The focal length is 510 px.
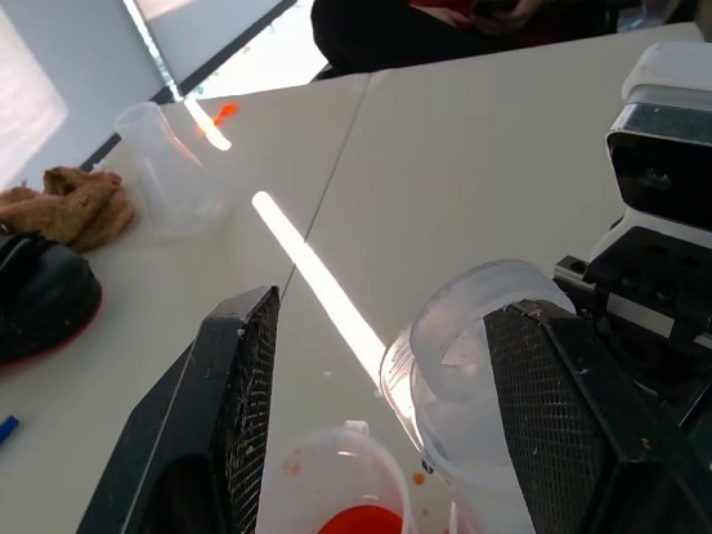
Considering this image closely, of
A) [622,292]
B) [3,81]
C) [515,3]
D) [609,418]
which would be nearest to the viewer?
[609,418]

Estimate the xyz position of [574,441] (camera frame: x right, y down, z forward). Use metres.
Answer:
(0.029, 0.023, 0.068)

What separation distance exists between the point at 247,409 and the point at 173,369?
0.47 inches

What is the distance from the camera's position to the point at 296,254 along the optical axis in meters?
0.475

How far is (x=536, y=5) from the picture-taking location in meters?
0.973

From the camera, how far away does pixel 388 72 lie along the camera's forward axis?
72.8 centimetres

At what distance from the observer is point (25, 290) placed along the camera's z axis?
44.0 cm

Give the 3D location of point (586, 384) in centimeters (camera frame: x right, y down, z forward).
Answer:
(3.0, 1.5, 6.8)

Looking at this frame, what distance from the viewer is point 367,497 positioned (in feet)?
0.912

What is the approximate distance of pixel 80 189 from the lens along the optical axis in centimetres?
59.8

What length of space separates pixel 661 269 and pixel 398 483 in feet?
0.444

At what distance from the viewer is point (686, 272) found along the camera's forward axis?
153 mm

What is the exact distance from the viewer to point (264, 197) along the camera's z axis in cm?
55.8

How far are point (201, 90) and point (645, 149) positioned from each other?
1216 mm

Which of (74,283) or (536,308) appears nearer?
(536,308)

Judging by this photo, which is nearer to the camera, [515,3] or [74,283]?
[74,283]

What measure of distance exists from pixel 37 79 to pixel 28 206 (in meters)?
0.464

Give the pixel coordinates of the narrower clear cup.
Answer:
(397, 384)
